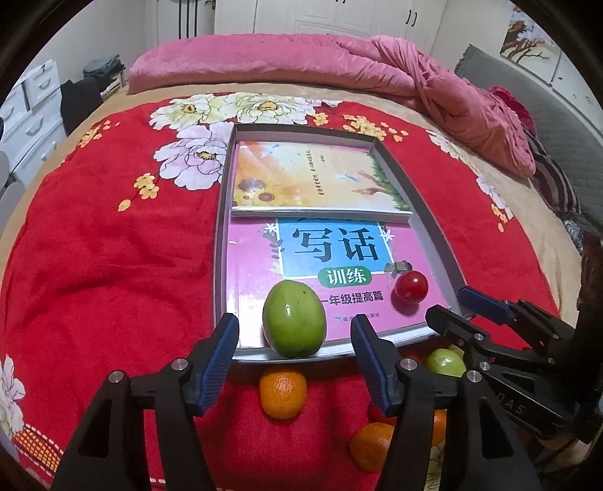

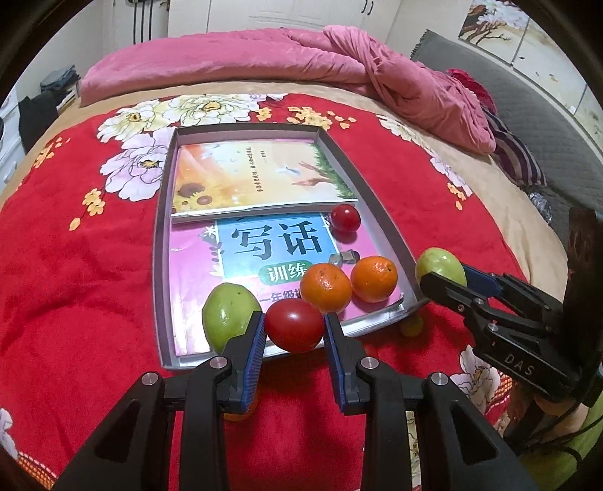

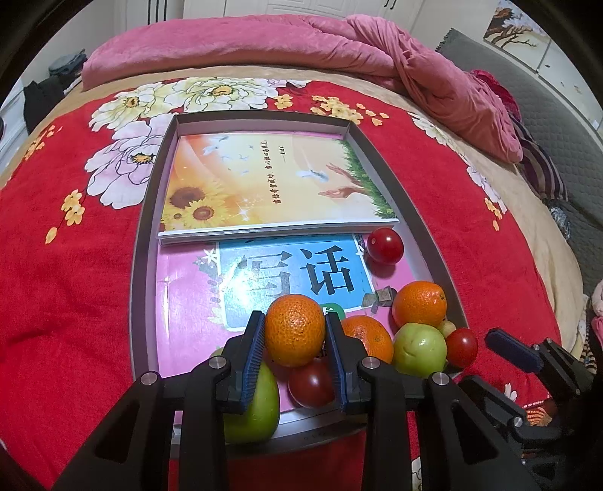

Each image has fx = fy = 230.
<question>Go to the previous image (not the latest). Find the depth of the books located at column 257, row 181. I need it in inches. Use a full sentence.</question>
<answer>The distance between the camera and the books located at column 257, row 181 comes out to 9.9 inches.</answer>
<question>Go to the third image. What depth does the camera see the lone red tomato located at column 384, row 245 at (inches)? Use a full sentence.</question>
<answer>The depth of the lone red tomato located at column 384, row 245 is 6.8 inches.</answer>
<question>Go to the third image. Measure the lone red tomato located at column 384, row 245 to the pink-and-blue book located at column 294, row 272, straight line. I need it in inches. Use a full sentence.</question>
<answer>Measured in 3D, the distance from the lone red tomato located at column 384, row 245 to the pink-and-blue book located at column 294, row 272 is 2.9 inches.</answer>
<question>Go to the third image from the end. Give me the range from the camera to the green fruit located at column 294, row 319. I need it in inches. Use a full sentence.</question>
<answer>From where the picture was taken, the green fruit located at column 294, row 319 is about 5.5 inches away.</answer>
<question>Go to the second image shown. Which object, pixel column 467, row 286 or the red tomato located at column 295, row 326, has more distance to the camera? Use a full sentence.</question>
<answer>Of pixel column 467, row 286 and the red tomato located at column 295, row 326, the one farther from the camera is pixel column 467, row 286.</answer>
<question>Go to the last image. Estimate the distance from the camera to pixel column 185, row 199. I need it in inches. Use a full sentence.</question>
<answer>Seen from the camera, pixel column 185, row 199 lies at a depth of 6.7 inches.</answer>
